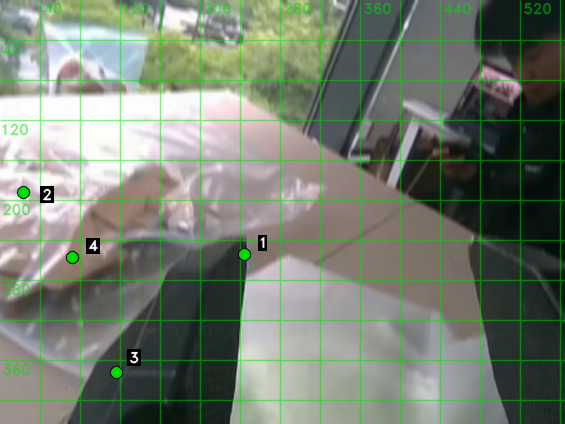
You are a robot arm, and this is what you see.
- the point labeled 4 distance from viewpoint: 13 inches.
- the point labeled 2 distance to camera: 14 inches.
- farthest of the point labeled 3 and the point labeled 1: The point labeled 1.
